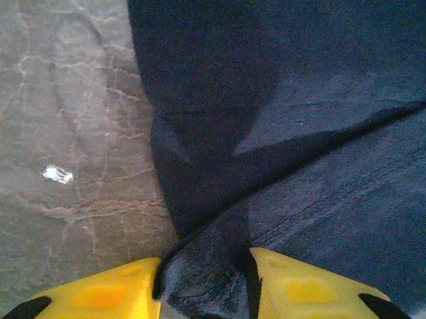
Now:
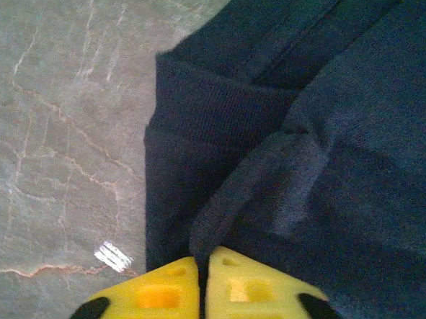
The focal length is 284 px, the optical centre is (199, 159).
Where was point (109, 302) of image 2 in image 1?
on the gripper
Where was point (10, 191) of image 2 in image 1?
out of view
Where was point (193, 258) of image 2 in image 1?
on the gripper
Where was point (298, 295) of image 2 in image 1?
on the gripper
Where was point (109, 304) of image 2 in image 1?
on the gripper
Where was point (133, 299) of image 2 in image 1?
on the gripper
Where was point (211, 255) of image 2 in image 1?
on the gripper
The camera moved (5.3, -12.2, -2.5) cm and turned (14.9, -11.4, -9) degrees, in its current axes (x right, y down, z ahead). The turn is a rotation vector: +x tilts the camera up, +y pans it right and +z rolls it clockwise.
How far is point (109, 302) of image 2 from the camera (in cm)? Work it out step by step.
In image 1: it moves with the camera, so can't triangulate
Depth by eye ≈ 6.2 cm
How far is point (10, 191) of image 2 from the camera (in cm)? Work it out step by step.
In image 1: out of view, so can't triangulate
Depth by eye ≈ 11.4 cm
